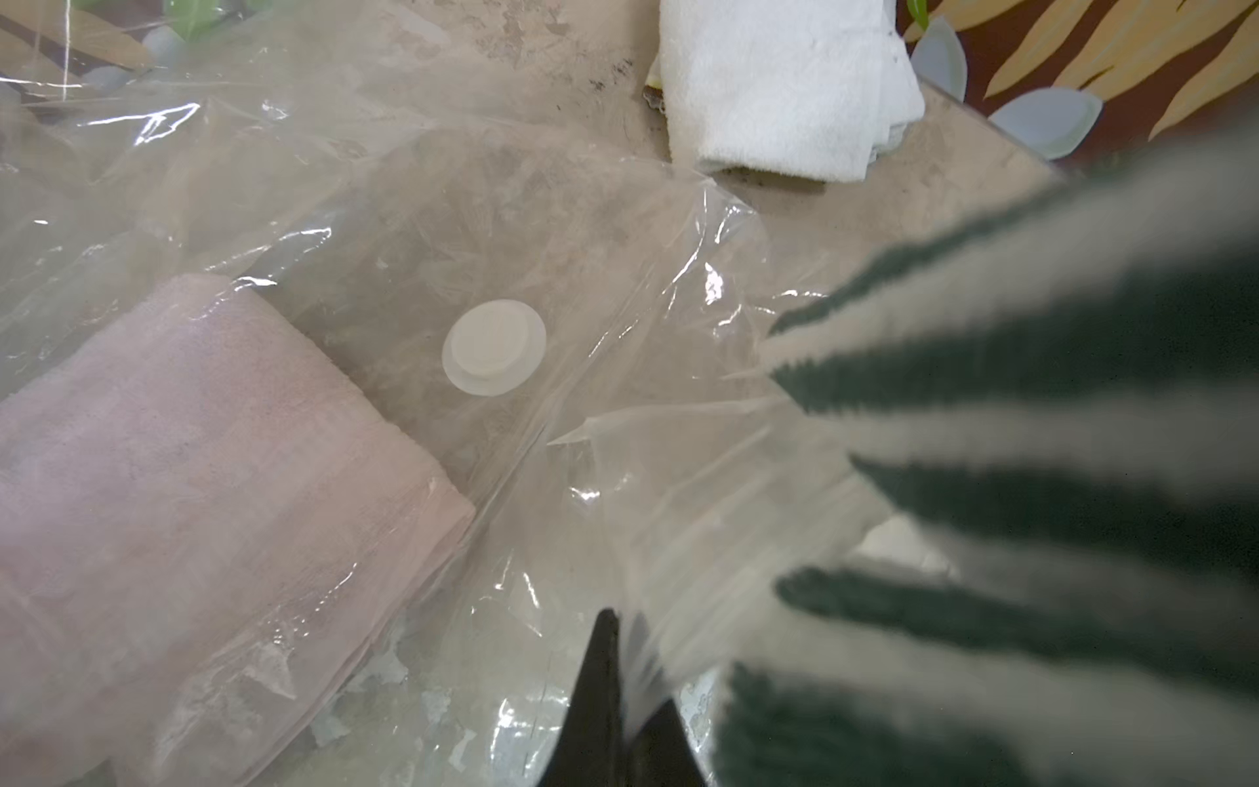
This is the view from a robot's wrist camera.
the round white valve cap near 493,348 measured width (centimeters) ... 6.4
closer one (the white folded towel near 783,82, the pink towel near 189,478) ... pink towel
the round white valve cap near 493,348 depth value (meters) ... 0.266
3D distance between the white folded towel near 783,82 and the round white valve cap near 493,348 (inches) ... 9.8
